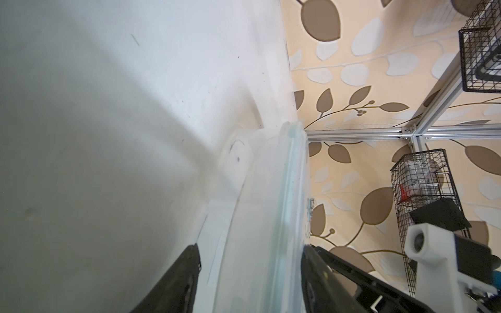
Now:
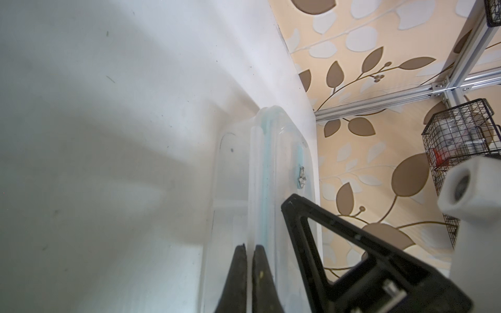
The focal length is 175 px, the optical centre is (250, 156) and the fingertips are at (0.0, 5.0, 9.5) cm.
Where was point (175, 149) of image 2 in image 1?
[189, 143]
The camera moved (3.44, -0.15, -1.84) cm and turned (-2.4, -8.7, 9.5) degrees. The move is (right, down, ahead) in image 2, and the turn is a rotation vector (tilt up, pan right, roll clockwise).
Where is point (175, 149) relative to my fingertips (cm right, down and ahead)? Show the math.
Match in image 1: (189, 143)
Lens distortion: small
With the camera's turn undone = (189, 143) rotated by (2.4, 8.7, -9.5) degrees = (215, 144)
Parallax in x = 215 - 175 = 40 px
Pixels from centre = 215 - 250 = -35 px
Depth = (focal length * move right - pixels from centre * move ahead) / parallax = (175 * 3.44 - (-35) * (-1.84)) / 40 = (602 - 64.4) / 40 = 537.6 / 40 = 13.4 cm
Right of the camera = (x - centre x) * depth / focal length = (175 - 250) * 13.4 / 175 = -5.7 cm
Down from the camera = (y - centre y) * depth / focal length = (149 - 156) * 13.4 / 175 = -0.5 cm
Offset = (right, down, depth) - fingertips = (-5.7, -0.5, 13.4) - (0.0, 5.0, 9.5) = (-5.7, -5.5, 3.9) cm
Is that point where the fingertips would close? no
